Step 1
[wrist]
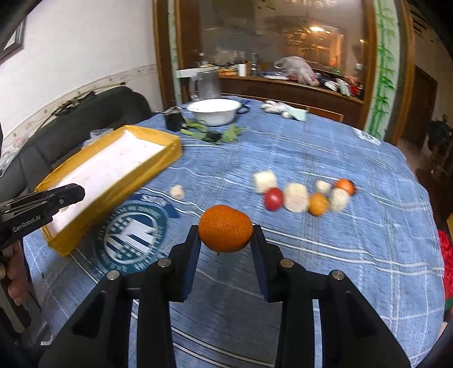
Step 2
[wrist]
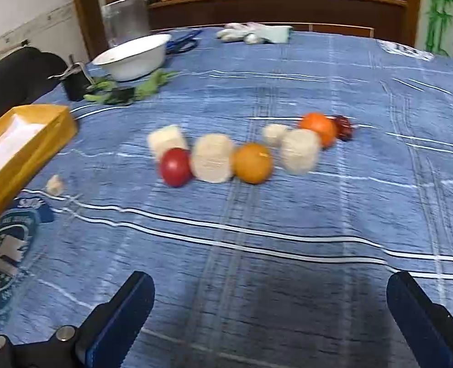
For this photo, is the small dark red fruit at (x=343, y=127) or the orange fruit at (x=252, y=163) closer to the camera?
the orange fruit
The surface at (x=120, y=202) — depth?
23.5 cm
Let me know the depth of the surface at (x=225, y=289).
16.3 cm
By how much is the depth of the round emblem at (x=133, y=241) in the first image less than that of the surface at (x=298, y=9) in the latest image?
54.7 cm
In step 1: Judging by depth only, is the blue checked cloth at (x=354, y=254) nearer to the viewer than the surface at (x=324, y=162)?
yes
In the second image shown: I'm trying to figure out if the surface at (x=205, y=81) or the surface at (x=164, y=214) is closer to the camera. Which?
the surface at (x=164, y=214)
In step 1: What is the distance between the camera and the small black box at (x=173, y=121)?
43.5 cm
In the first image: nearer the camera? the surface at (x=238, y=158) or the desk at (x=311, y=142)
the surface at (x=238, y=158)
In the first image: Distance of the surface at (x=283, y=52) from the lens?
77.3 cm
